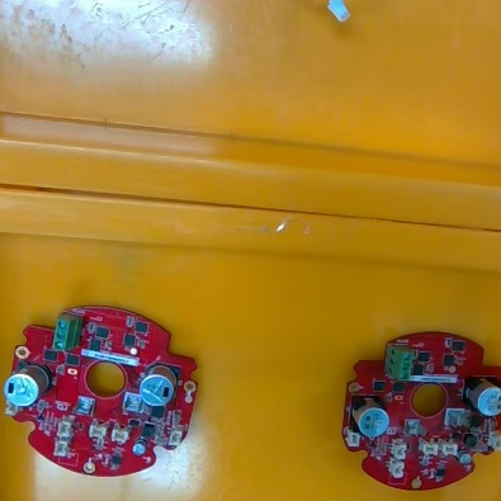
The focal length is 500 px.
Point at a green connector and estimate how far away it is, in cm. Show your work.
Pixel: (67, 331)
Edge pixels: (64, 351), (71, 315)
Apparent size = sqrt((71 - 64)**2 + (351 - 315)**2) = 37 px
True size ~ 1.7 cm
Depth = focal length * true size / apparent size = 500 * 1.7 / 37 = 23.0 cm
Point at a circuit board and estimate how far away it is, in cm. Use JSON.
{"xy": [426, 410], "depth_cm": 27.4}
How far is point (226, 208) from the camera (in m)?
0.170
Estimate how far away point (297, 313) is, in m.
0.255
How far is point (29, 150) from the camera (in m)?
0.160
